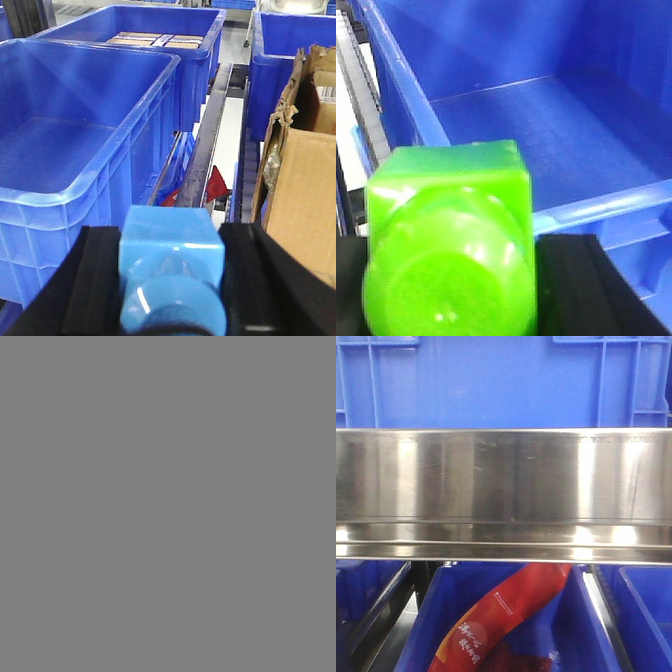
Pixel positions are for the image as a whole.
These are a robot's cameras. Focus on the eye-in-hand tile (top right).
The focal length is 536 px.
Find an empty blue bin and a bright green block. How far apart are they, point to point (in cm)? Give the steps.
Empty blue bin: at (571, 116), depth: about 61.1 cm
Bright green block: at (448, 273), depth: about 8.4 cm
Offset in the image plane: about 14.3 cm
Depth offset = 61.1 - 8.4 = 52.7 cm
Distance = sqrt(offset in the image plane^2 + depth offset^2) = sqrt(14.3^2 + 52.7^2) = 54.6 cm
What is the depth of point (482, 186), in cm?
9.7
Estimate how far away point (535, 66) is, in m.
0.682
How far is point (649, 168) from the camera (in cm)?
51.9
